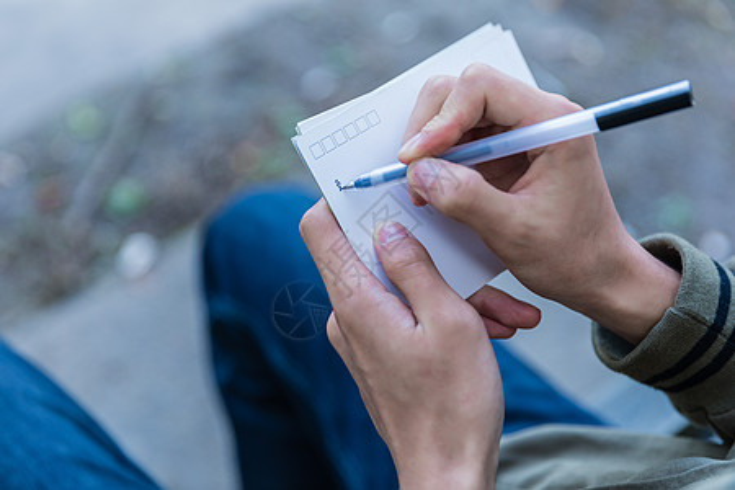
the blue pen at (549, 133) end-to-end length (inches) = 6
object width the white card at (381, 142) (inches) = 4
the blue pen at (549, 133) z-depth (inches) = 16
